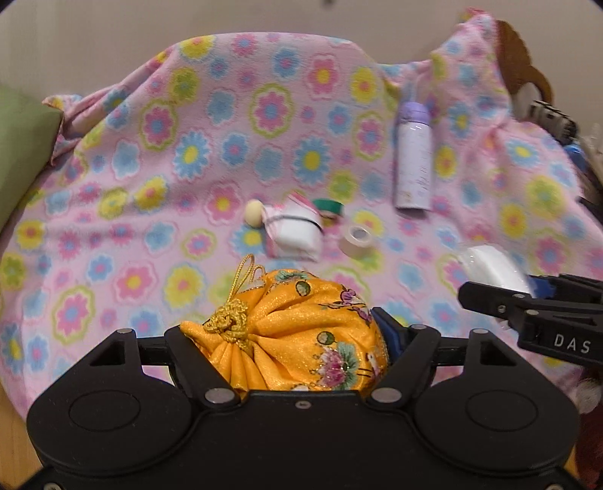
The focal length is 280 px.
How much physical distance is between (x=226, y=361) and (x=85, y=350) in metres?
0.28

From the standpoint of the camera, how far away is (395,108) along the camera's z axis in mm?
438

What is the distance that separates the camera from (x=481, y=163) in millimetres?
389

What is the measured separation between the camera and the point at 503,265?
6.33 inches

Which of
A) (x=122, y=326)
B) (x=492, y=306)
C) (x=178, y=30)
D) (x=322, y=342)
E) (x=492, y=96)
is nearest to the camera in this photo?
(x=322, y=342)

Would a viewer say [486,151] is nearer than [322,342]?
No

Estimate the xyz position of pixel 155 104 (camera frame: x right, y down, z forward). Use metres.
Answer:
(-0.216, -0.207, 0.339)

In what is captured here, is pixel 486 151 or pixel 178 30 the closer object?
pixel 178 30

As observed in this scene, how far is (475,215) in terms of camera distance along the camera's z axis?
400 mm

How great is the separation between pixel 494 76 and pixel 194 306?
0.59 m

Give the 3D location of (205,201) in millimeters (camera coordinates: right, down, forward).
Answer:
(-147, -67, 410)

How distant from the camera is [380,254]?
39.0 centimetres

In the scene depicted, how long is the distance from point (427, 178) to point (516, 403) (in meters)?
0.43

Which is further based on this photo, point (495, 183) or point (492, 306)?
point (495, 183)

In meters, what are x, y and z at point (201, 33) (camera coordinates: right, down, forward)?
(-0.158, -0.331, 0.329)

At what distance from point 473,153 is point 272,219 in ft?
1.17

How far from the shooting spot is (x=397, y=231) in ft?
1.40

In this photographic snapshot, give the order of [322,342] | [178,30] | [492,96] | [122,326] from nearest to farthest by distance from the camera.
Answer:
[322,342]
[122,326]
[178,30]
[492,96]

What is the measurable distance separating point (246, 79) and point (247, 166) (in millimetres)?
135

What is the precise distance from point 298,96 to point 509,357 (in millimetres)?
414

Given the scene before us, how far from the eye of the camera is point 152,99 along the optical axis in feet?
1.09

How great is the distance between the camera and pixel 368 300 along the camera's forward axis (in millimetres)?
330

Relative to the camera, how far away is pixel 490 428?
0.04 m
